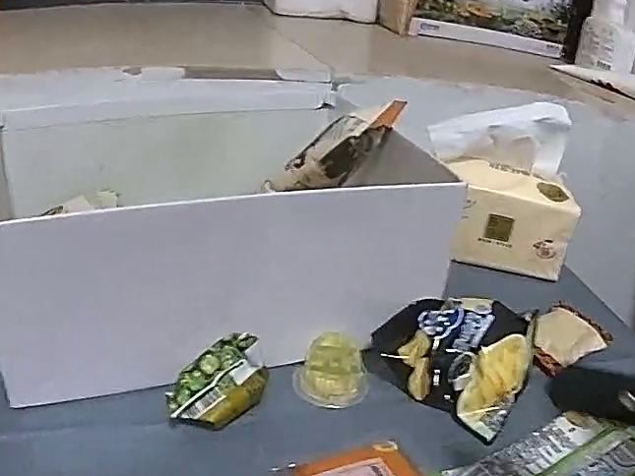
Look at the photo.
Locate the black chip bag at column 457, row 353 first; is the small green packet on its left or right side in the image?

Left

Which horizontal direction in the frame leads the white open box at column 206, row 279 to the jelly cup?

Right

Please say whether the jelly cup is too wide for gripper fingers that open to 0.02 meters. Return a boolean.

True

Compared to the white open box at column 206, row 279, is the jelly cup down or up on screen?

Down

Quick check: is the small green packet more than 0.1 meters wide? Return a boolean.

False

